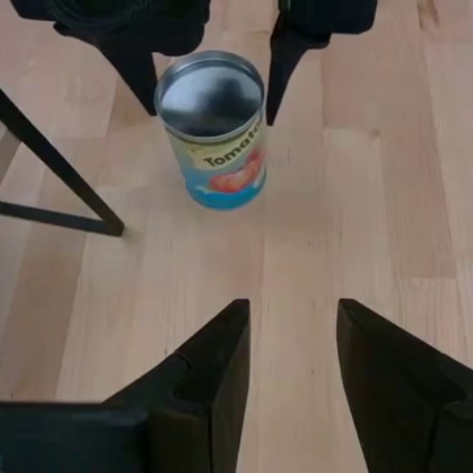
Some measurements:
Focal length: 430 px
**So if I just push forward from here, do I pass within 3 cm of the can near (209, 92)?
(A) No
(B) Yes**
A

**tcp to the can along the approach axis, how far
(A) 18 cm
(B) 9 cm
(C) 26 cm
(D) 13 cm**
A

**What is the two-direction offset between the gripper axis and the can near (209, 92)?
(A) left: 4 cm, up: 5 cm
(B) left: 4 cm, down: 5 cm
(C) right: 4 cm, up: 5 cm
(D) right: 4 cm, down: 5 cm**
A

